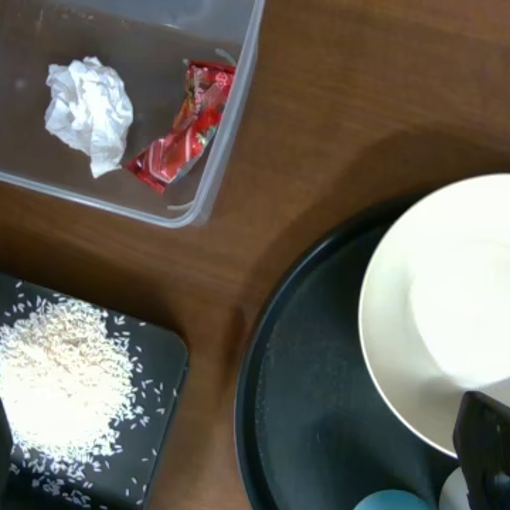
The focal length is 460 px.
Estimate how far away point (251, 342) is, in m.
0.365
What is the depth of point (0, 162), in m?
0.417
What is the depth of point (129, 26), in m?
0.408
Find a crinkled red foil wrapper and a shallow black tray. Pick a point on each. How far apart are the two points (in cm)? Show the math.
Crinkled red foil wrapper: pixel (160, 165), depth ≈ 37.0 cm
Shallow black tray: pixel (330, 451), depth ≈ 37.0 cm
Gap in the image plane ≈ 26.8 cm
Depth gap = 37.0 - 37.0 = 0.0 cm
Distance = √(gap in the image plane² + depth gap²) = √(26.8² + 0.0²) = 26.8 cm
